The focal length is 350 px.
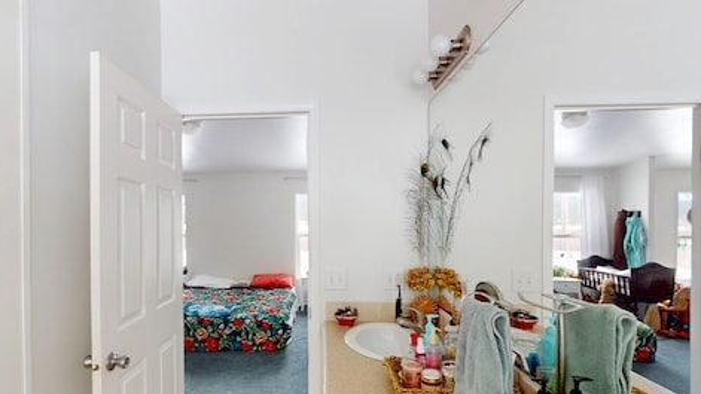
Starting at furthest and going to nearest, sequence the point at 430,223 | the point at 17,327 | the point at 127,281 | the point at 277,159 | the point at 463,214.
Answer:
the point at 277,159 > the point at 430,223 > the point at 463,214 > the point at 127,281 > the point at 17,327

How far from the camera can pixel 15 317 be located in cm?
86

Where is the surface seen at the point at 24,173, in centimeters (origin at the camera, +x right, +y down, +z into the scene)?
(-98, -7, 92)

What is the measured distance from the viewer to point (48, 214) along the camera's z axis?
101 centimetres

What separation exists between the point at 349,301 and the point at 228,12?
64.6 inches

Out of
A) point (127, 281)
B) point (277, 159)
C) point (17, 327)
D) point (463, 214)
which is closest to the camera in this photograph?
point (17, 327)

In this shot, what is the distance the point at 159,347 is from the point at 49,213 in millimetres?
735

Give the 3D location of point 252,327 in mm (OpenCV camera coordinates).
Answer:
(-1058, 1397, 3508)

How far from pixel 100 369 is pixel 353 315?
112 centimetres

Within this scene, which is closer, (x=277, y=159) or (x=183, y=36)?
(x=183, y=36)

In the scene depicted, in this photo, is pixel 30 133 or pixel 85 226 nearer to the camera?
pixel 30 133

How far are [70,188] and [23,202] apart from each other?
214 mm

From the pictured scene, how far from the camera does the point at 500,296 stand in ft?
3.79

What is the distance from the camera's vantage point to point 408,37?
6.28ft

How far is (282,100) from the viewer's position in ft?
5.97

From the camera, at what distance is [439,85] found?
1.75 m

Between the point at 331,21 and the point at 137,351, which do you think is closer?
the point at 137,351

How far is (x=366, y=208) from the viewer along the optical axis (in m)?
1.86

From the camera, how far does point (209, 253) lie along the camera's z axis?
545 cm

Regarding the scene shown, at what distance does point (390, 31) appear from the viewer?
6.25 feet

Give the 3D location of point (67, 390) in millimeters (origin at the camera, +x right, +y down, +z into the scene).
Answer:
(-985, 674, 1042)

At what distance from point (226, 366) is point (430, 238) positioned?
2.46 meters

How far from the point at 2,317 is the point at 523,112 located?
5.18ft
